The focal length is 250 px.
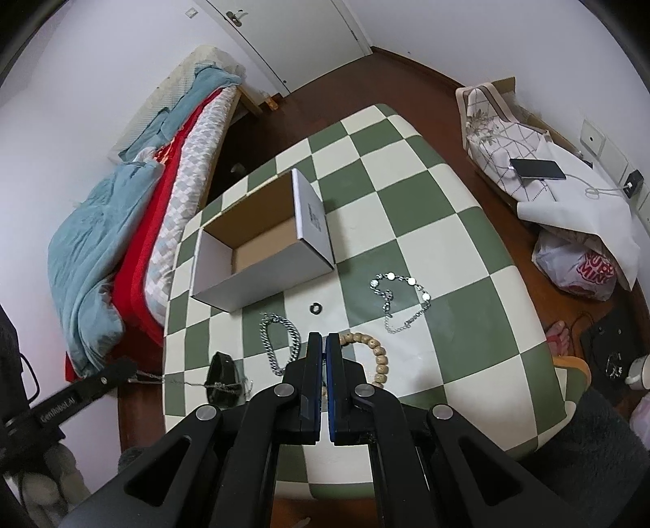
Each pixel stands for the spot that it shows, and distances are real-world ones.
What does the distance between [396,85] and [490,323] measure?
5.114 ft

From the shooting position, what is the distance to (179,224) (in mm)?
623

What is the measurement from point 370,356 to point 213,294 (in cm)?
20.2

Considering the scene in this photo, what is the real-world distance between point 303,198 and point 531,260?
653 mm

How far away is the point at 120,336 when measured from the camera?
488 mm

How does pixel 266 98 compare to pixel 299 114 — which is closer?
pixel 299 114

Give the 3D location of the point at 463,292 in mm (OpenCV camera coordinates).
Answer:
(129, 15, 206)

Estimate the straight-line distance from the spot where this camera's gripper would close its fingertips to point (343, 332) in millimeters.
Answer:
125

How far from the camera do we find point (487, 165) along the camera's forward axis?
1.669 feet

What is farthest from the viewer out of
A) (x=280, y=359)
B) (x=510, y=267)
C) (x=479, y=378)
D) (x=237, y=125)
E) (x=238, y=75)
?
(x=237, y=125)

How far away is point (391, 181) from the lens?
0.977 ft

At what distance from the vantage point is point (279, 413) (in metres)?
0.071

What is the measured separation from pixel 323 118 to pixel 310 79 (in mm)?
892

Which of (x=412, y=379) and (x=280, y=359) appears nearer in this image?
(x=412, y=379)

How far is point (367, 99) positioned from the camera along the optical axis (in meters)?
1.194

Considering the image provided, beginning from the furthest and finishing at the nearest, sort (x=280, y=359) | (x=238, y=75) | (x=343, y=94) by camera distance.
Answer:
(x=238, y=75), (x=343, y=94), (x=280, y=359)

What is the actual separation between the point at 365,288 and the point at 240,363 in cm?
18.7

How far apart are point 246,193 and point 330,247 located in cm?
26.9

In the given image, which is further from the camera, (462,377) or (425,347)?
(425,347)

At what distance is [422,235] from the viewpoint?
9.81 inches

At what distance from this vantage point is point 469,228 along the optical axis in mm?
224

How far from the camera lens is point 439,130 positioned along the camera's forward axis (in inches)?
33.69

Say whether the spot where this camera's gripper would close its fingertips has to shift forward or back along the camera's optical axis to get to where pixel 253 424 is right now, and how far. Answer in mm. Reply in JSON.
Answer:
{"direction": "back", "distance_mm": 68}

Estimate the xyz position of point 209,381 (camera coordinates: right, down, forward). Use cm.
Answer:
(-15.3, 14.2, 29.1)

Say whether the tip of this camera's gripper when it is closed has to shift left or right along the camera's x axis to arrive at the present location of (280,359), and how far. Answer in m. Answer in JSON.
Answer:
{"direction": "left", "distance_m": 0.050}

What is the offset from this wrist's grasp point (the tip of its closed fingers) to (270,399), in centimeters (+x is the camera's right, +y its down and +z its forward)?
(-1.8, 0.4, -5.6)

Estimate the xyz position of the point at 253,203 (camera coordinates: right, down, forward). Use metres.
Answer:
(-0.097, -0.100, 0.326)
